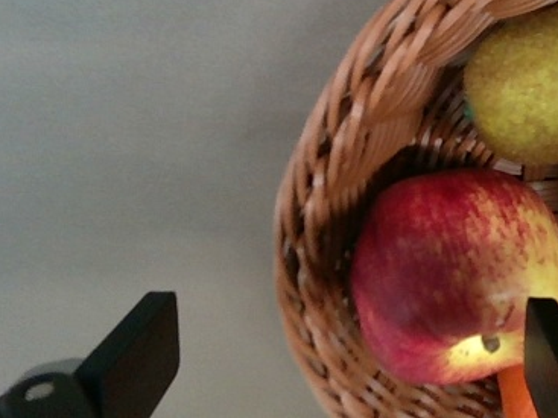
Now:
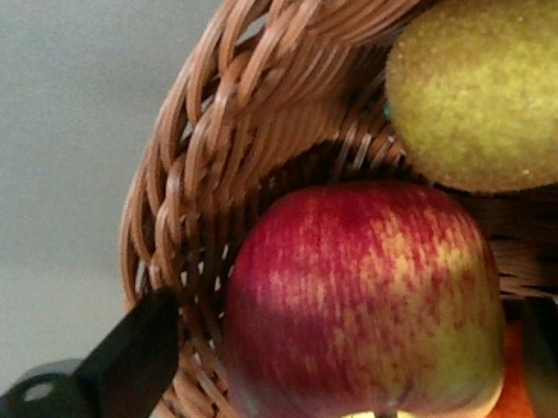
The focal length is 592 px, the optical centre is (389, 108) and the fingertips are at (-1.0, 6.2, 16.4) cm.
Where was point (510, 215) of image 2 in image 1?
[557, 193]
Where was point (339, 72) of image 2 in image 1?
[425, 87]
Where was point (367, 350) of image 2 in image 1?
[479, 282]
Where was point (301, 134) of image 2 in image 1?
[394, 140]
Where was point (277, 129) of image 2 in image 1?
[381, 136]
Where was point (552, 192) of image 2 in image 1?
out of view
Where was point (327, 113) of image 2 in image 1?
[410, 123]
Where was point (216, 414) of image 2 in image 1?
[345, 366]
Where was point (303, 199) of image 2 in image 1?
[408, 185]
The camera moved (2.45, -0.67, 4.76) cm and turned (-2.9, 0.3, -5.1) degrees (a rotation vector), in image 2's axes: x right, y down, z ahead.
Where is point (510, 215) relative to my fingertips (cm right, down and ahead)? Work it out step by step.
Same point in image 1: (557, 193)
Lens distortion: small
With the camera's turn undone = (557, 193) rotated by (2.9, -0.3, 5.1) degrees = (546, 177)
Parallax in y = 177 - 215 = -38 px
Pixels from centre = 177 - 108 = 69 px
Depth = (focal length × move down - pixels from centre × move ahead) / parallax = (592 × (-0.67) - 69 × 4.76) / (-38) = (-396.64 - 328.44) / (-38) = -725.08 / (-38) = 19.1 cm
Right of the camera = (x - centre x) × depth / focal length = (510 - 389) × 19.1 / 592 = 3.9 cm
Down from the camera = (y - centre y) × depth / focal length = (215 - 108) × 19.1 / 592 = 3.5 cm
Offset = (right, down, depth) - fingertips = (3.9, 3.5, 19.1) - (-1.0, 6.2, 16.4) = (4.9, -2.7, 2.7) cm
Between the fingers? no
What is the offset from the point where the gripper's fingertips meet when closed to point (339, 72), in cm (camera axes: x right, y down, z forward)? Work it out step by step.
Same point in image 1: (425, 87)
Lens distortion: small
With the camera's turn undone = (425, 87) rotated by (2.9, -0.3, 5.1) degrees = (425, 60)
Parallax in x = 425 - 339 = 86 px
Pixels from centre = 425 - 389 = 36 px
Depth = (focal length × move right - pixels from centre × move ahead) / parallax = (592 × 2.45 - 36 × 4.76) / 86 = (1450.4 - 171.36) / 86 = 1279.04 / 86 = 14.9 cm
Right of the camera = (x - centre x) × depth / focal length = (339 - 389) × 14.9 / 592 = -1.3 cm
Down from the camera = (y - centre y) × depth / focal length = (72 - 108) × 14.9 / 592 = -0.9 cm
Offset = (right, down, depth) - fingertips = (-1.3, -0.9, 14.9) - (-1.0, 6.2, 16.4) = (-0.3, -7.1, -1.5) cm
Between the fingers? no
